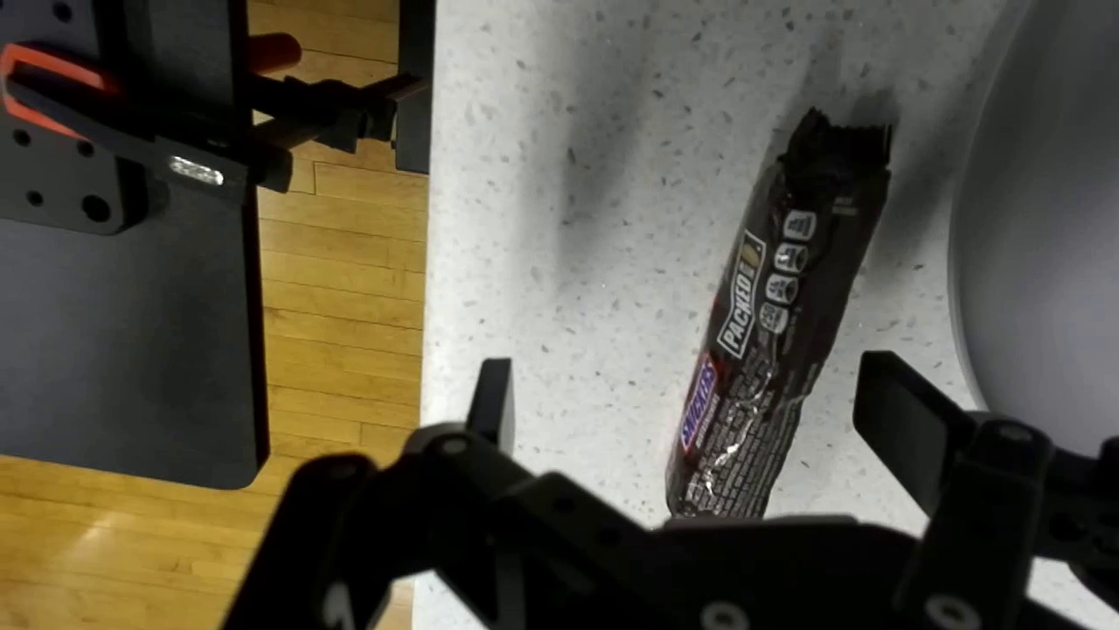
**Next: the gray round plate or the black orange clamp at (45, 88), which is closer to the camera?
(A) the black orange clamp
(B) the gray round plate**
B

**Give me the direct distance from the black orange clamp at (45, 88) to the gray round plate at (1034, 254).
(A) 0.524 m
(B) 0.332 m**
B

